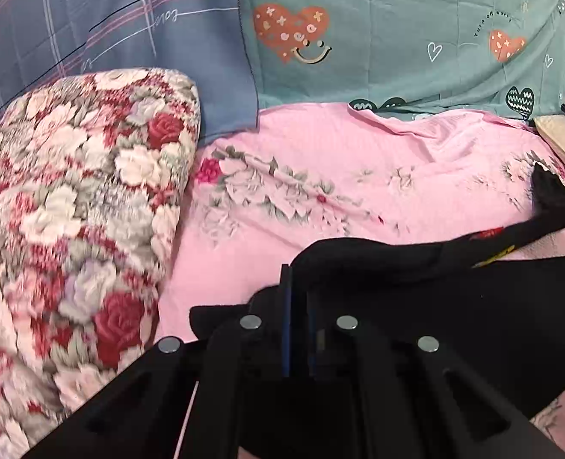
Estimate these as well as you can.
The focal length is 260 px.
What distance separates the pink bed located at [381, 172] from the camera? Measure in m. roughly 0.405 m
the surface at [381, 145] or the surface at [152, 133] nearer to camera the surface at [152, 133]
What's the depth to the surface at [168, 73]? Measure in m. roughly 0.361 m
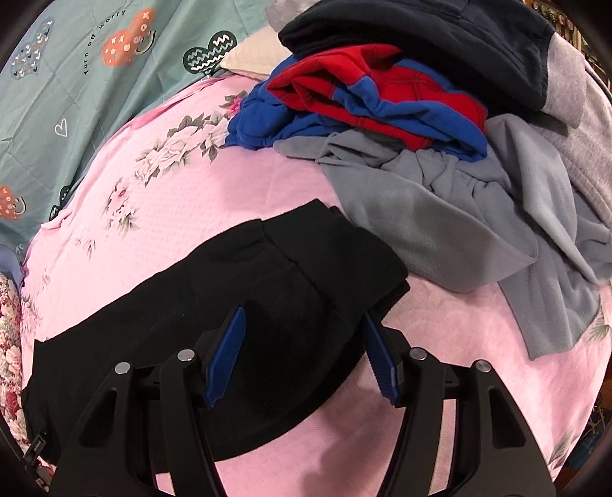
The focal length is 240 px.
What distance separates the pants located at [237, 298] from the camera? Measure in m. roughly 0.136 m
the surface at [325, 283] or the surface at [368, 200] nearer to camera the surface at [325, 283]
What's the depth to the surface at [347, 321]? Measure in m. roughly 0.111 m
